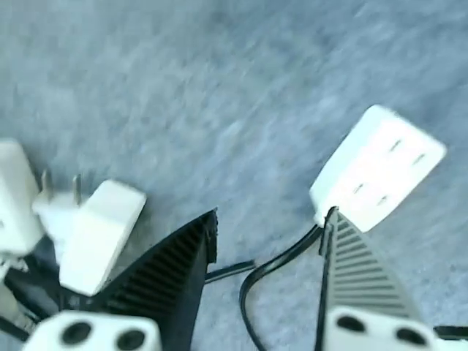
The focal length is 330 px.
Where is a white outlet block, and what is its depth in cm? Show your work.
Position in the image: (385, 156)
Edges: (336, 150), (401, 200)
Apparent size = √((401 - 336)² + (200 - 150)²) = 82 px
Actual size ≈ 4.1 cm
Distance from the camera = focal length · actual size / apparent size = 330 · 4.1 / 82 = 16.5 cm
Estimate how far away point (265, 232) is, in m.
0.186
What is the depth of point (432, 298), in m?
0.201
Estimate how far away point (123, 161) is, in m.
0.173
